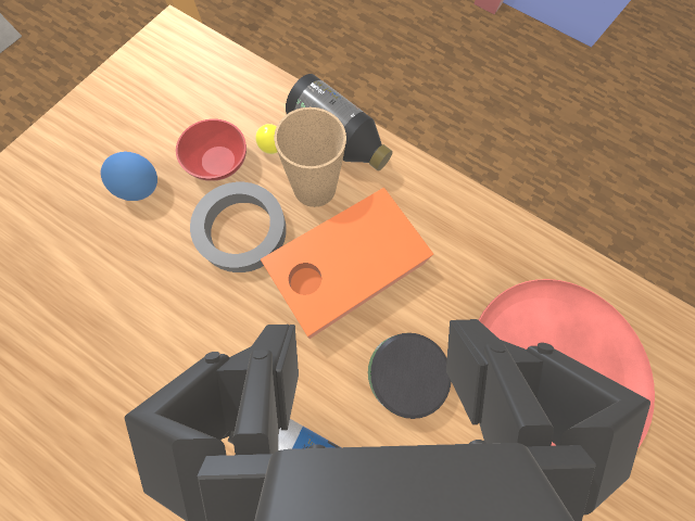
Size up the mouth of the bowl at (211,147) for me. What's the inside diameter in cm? about 8.0 centimeters
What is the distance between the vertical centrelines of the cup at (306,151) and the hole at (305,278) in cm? about 13.1 centimeters
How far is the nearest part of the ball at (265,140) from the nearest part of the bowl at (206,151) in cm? about 1.4 centimeters
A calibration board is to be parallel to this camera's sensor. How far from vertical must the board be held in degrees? about 73 deg
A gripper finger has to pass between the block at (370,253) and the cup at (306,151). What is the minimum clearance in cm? about 3.0 centimeters
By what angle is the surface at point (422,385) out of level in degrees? about 0 deg
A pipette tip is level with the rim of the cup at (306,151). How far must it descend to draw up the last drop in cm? about 10.1 centimeters
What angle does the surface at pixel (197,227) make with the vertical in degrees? about 90 deg
